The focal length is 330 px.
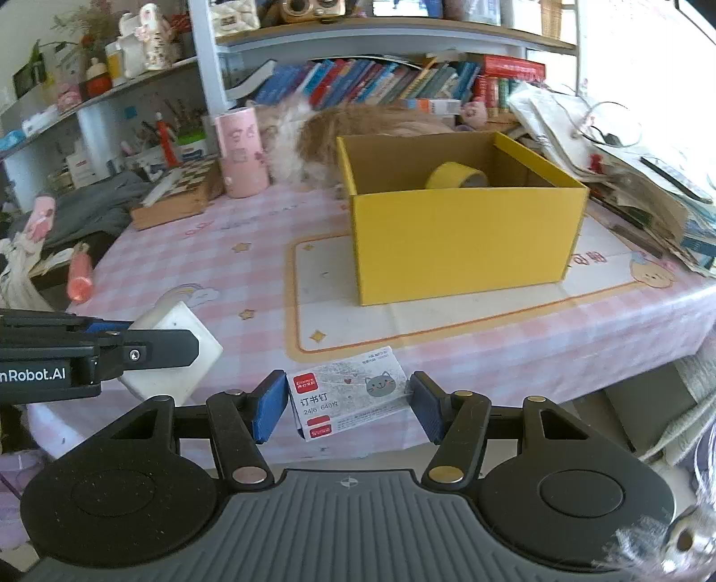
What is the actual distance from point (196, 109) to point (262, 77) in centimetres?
31.2

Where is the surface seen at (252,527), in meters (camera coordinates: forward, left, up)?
(0.043, 0.015, -0.036)

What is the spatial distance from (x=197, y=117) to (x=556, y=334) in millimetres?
977

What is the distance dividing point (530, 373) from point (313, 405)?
26.4 cm

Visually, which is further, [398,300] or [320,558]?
[398,300]

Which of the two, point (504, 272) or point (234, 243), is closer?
point (504, 272)

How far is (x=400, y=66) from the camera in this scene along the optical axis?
0.66m

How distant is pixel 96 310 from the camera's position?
14.31 inches

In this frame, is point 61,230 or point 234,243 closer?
point 234,243

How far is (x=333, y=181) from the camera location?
1.792ft

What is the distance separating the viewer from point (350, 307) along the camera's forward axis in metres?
0.33

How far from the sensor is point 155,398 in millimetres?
84

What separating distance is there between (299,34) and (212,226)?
486 millimetres

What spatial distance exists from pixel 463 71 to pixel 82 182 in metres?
1.10

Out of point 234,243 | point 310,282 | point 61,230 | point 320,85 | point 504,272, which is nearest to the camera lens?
point 504,272

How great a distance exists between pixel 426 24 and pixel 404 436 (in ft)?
2.56

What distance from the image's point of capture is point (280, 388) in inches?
4.79

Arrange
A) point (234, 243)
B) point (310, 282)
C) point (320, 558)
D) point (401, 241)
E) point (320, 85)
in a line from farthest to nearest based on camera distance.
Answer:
point (320, 85)
point (234, 243)
point (310, 282)
point (401, 241)
point (320, 558)

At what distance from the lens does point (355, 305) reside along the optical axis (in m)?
0.33

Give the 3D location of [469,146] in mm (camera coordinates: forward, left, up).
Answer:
(416, -174, 215)

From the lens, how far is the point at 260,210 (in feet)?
1.71

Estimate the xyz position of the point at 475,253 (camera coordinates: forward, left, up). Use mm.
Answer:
(289, -119, 41)

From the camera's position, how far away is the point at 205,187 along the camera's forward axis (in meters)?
0.57
